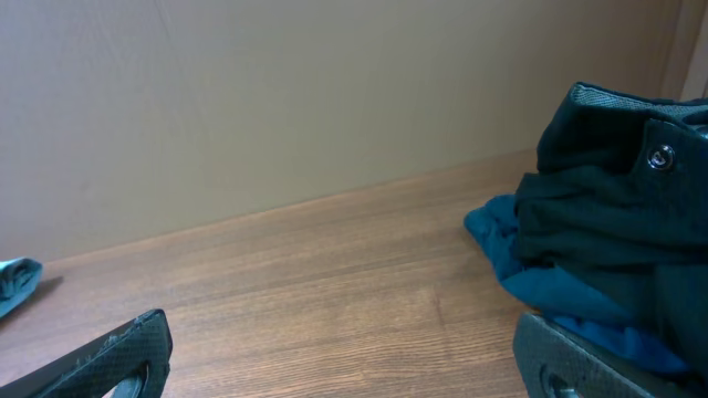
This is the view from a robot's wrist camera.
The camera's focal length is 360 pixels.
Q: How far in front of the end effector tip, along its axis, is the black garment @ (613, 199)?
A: ~129 millimeters.
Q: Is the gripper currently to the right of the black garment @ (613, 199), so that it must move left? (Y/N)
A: N.
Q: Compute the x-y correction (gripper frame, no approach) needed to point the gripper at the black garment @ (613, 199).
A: 161 millimeters right, 21 millimeters down.
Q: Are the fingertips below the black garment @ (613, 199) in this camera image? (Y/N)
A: Y.
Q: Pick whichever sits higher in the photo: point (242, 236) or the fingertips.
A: Point (242, 236).
